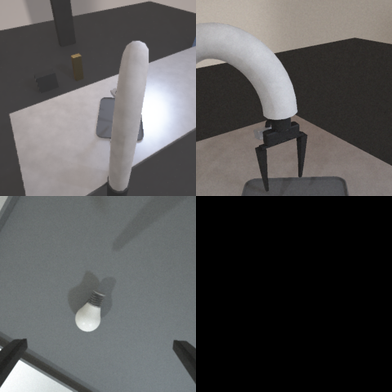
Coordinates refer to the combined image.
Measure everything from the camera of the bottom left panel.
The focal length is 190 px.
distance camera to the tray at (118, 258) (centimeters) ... 19.4
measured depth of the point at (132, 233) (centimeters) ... 18.9
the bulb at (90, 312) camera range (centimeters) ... 18.3
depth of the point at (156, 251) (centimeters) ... 19.2
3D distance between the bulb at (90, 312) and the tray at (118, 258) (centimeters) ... 6.1
